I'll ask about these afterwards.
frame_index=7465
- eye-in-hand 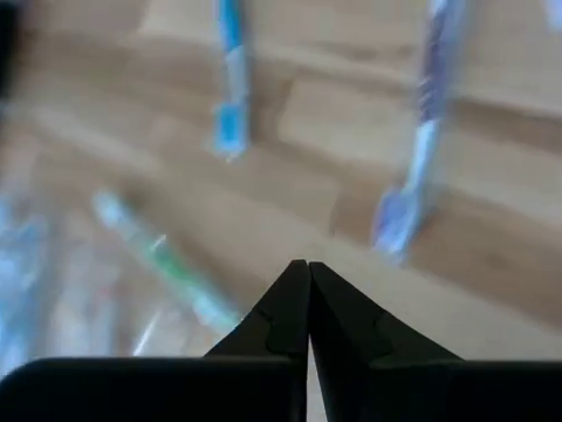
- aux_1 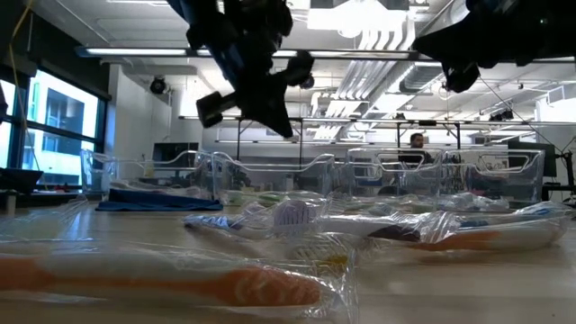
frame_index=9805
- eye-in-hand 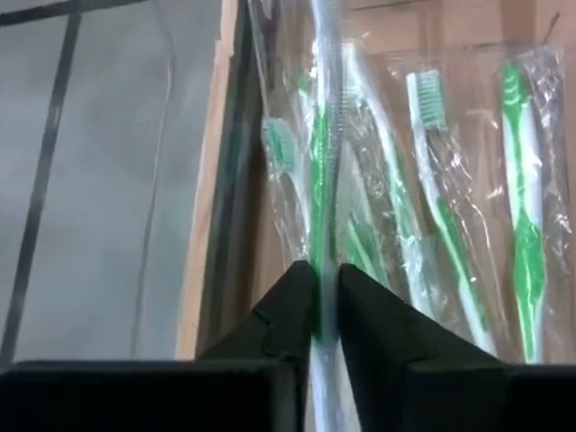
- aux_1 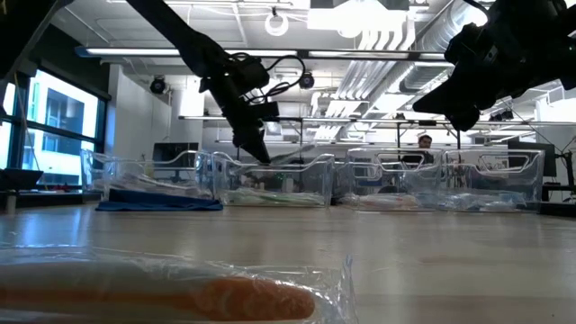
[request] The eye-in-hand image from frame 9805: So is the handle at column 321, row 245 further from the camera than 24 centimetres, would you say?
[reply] no
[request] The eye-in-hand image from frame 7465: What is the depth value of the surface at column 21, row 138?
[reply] It's about 37.7 centimetres away.
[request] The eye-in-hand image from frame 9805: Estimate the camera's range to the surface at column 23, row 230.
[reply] Maybe 150.8 centimetres.
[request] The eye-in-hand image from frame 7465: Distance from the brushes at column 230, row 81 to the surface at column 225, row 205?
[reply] My estimate is 8.0 centimetres.
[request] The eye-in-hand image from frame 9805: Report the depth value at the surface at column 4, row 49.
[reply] Somewhere near 176.2 centimetres.
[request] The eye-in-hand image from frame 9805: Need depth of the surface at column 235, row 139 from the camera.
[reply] It's 21.2 centimetres away.
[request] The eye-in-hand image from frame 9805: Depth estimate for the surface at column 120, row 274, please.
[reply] Roughly 131.6 centimetres.
